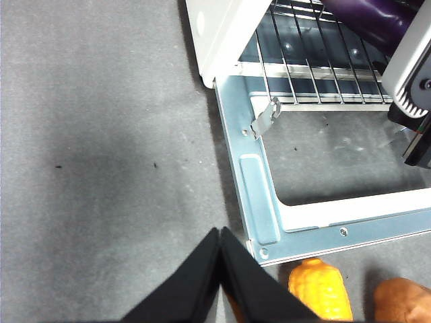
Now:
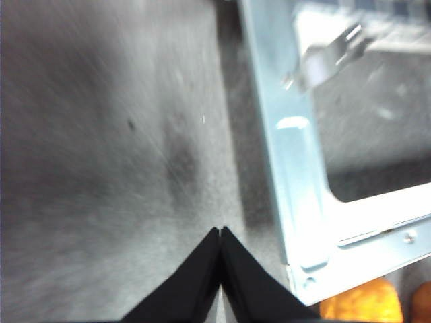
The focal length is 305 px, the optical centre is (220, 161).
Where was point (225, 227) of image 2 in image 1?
on the gripper
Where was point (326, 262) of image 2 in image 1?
[276, 241]
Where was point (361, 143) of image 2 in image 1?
[316, 177]
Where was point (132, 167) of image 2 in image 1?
[155, 190]
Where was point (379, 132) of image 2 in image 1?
[330, 169]
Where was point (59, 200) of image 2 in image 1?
[113, 208]
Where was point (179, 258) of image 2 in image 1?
[185, 247]
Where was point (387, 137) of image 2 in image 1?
[337, 173]
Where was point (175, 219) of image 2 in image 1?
[182, 222]
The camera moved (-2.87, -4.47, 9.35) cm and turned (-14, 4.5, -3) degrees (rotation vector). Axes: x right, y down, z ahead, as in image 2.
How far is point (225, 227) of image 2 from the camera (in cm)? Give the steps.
In image 1: it moves with the camera, so can't triangulate
Estimated depth ≈ 12.0 cm
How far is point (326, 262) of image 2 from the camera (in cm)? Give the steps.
In image 1: (276, 241)
Lens distortion: small
With the camera's turn undone = (276, 241) rotated by (14, -4.5, 3) degrees = (248, 166)
Disparity in y = 166 - 262 = -96 px
Pixels from centre = 166 - 161 = 5 px
Depth = (focal length * move down - pixels from centre * move ahead) / disparity = (305 * (-4.47) - 5 * 9.35) / (-96) = (-1363.35 - 46.75) / (-96) = -1410.1 / (-96) = 14.7 cm
